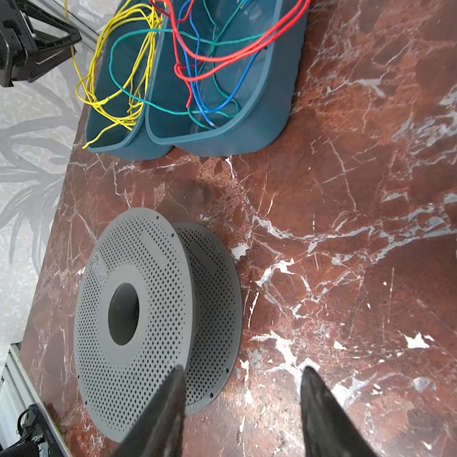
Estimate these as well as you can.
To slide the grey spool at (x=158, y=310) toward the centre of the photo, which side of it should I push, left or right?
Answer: Left.
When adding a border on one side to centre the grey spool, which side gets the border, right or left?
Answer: Left.
